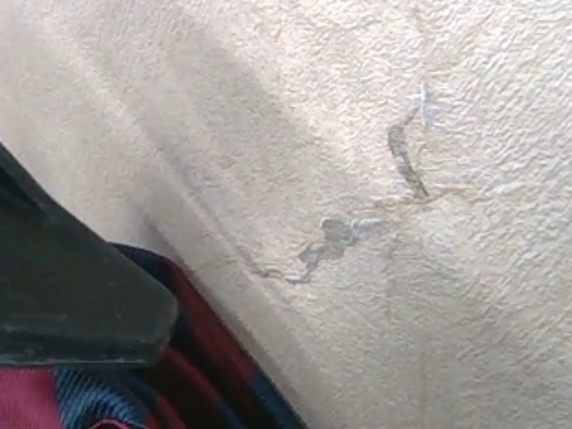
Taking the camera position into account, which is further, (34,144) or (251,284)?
(34,144)

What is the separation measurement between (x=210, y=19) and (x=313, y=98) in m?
0.028

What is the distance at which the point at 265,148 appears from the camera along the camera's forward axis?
0.461 ft

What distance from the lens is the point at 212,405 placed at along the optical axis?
0.148 metres

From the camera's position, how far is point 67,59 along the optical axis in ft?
0.601

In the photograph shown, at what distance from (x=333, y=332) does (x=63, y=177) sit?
9.2 centimetres

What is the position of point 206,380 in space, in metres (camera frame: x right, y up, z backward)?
(-0.016, -0.032, -0.152)

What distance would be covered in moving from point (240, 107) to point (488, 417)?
66mm

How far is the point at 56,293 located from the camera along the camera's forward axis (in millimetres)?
117

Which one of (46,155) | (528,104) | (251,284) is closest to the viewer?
(528,104)

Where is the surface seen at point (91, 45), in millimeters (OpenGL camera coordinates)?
(-43, 37, -174)

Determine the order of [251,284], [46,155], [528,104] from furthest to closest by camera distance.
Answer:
1. [46,155]
2. [251,284]
3. [528,104]

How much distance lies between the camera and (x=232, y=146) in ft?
0.483

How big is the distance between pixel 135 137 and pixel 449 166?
0.078 meters

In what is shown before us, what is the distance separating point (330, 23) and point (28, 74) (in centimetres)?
10.2

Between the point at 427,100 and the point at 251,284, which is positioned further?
the point at 251,284

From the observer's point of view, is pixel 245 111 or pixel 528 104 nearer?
pixel 528 104

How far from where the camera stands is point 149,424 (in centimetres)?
13.2

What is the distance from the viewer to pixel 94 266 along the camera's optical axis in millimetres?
125

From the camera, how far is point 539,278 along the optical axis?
108mm

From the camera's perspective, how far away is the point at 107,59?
0.171 m

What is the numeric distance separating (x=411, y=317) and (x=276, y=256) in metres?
0.030

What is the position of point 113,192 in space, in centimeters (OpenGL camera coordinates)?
(-4.0, 0.5, -18.1)
